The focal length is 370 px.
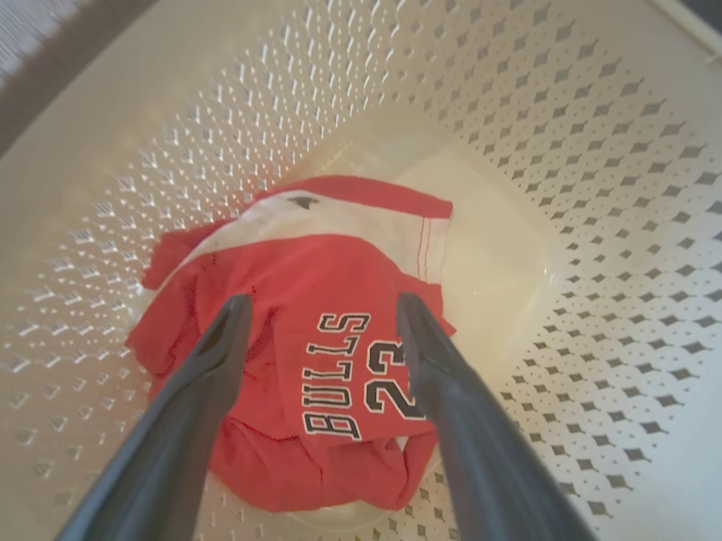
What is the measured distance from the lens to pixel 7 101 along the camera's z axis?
0.082 meters

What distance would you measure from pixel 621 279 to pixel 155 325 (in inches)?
9.94

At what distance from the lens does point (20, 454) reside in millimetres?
116

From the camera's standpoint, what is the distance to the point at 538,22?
0.164 metres

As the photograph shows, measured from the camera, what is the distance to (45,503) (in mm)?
114

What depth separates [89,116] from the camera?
4.10 inches

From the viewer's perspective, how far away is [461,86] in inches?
8.47

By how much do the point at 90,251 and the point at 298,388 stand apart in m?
0.108

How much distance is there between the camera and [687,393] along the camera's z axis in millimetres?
146

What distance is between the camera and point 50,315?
13.4 centimetres

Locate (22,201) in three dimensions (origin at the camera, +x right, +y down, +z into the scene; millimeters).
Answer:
(-102, -21, 102)

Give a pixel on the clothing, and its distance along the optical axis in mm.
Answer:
[307, 258], 183 mm

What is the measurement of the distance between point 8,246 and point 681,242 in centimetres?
27.2

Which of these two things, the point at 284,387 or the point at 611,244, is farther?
the point at 611,244

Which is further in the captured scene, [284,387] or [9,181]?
[284,387]

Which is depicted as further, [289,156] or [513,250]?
[513,250]

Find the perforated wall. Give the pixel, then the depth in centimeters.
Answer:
(593,226), 22.4 centimeters

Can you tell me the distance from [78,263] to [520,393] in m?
0.230

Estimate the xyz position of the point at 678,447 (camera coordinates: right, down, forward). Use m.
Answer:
(0.114, 0.064, 0.135)
